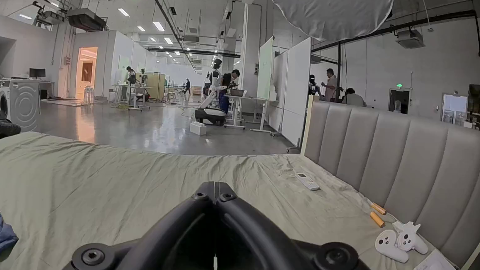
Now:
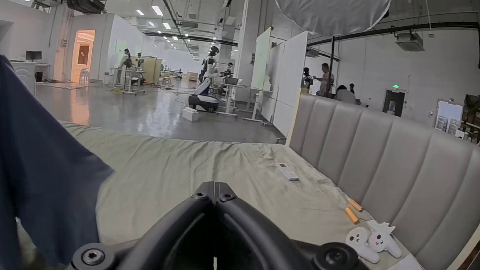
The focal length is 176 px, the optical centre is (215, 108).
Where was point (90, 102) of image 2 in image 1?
[96, 119]
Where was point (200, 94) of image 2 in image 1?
[206, 108]
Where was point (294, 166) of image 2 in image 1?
[313, 175]
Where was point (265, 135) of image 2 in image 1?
[274, 145]
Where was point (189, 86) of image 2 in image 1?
[194, 100]
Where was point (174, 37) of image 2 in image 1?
[177, 52]
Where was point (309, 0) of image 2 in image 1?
[314, 6]
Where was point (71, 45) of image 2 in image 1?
[74, 63]
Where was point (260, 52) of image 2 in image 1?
[263, 62]
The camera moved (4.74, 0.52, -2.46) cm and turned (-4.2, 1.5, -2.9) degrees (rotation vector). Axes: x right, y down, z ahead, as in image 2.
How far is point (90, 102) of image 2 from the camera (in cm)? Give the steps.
Same point in image 1: (96, 119)
Lens distortion: too large to triangulate
Estimated depth ≈ 356.1 cm
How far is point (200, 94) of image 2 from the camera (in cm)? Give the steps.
Same point in image 1: (206, 108)
Lens distortion: small
Corrected for the turn = (206, 108) rotated by (4.2, -1.5, 2.9) degrees = (202, 94)
Shift in x = 202 − 200 = 2 px, too small to triangulate
Estimated depth ≈ 420.2 cm
